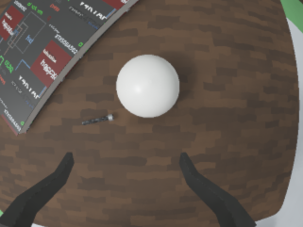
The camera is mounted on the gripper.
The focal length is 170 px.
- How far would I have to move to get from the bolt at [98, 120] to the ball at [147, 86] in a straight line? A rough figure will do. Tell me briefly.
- approx 8 cm
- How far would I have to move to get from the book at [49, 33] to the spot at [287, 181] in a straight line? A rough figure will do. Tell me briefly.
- approx 40 cm
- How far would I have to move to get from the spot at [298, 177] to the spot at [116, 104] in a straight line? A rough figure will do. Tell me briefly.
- approx 32 cm
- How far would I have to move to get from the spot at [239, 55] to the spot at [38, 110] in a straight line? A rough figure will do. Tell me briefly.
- approx 26 cm
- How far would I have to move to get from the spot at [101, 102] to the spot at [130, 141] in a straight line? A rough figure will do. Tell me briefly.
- approx 5 cm
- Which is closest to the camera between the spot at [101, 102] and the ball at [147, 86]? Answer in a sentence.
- It looks like the ball at [147, 86] is nearer.
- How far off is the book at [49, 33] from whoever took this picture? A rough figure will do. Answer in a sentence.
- It's roughly 15 cm from the lens.
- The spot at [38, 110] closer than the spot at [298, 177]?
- Yes.
